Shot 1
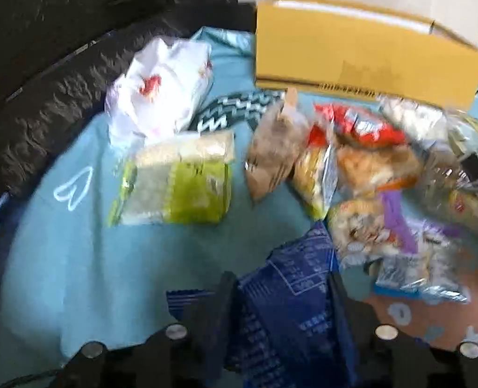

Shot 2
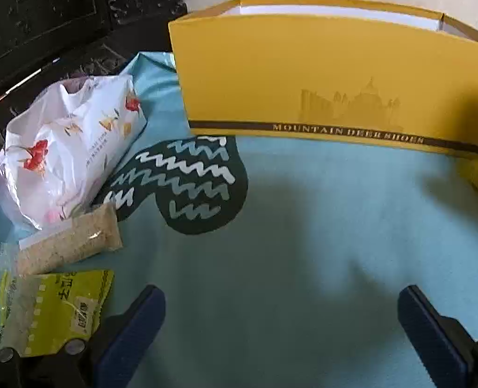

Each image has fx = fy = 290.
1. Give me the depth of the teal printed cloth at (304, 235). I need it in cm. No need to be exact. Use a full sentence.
The teal printed cloth at (304, 235) appears at a camera distance of 18 cm.
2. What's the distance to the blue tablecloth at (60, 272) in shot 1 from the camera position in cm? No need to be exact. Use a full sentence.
The blue tablecloth at (60, 272) in shot 1 has a depth from the camera of 18 cm.
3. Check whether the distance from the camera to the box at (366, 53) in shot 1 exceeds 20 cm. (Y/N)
Y
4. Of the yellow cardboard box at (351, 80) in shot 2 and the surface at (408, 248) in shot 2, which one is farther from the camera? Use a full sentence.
Between the surface at (408, 248) in shot 2 and the yellow cardboard box at (351, 80) in shot 2, the one lying at greater depth is the yellow cardboard box at (351, 80) in shot 2.
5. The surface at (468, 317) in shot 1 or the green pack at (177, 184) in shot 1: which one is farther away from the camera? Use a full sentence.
Between the surface at (468, 317) in shot 1 and the green pack at (177, 184) in shot 1, the greater distance from the camera belongs to the green pack at (177, 184) in shot 1.
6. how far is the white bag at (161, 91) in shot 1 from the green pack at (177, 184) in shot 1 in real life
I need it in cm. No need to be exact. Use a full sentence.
The real-world distance between the green pack at (177, 184) in shot 1 and the white bag at (161, 91) in shot 1 is approximately 13 cm.
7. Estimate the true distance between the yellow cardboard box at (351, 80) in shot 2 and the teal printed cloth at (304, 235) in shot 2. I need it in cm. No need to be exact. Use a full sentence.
The real-world distance between the yellow cardboard box at (351, 80) in shot 2 and the teal printed cloth at (304, 235) in shot 2 is approximately 13 cm.
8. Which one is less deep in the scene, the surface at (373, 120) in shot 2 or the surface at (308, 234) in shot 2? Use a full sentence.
Of the surface at (308, 234) in shot 2 and the surface at (373, 120) in shot 2, the one nearer the lens is the surface at (308, 234) in shot 2.
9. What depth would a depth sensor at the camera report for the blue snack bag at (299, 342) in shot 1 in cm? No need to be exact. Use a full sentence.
The blue snack bag at (299, 342) in shot 1 appears at a camera distance of 9 cm.
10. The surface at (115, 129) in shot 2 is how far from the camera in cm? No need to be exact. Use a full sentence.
The distance from the camera to the surface at (115, 129) in shot 2 comes out to 26 cm.
